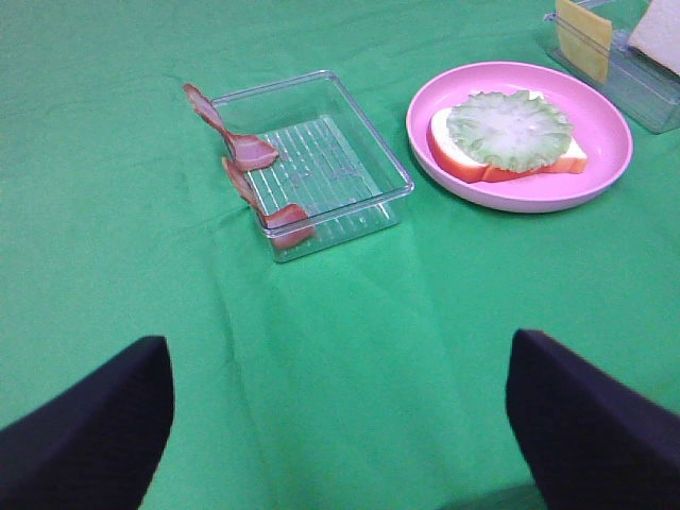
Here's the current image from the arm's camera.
(1) Is the gripper currently to the right of the bacon seen at <253, 154>, so that it must move left?
Solution: yes
(2) from the fingertips, is the white bread slice seen at <452, 159> under 0.2 m away
Solution: no
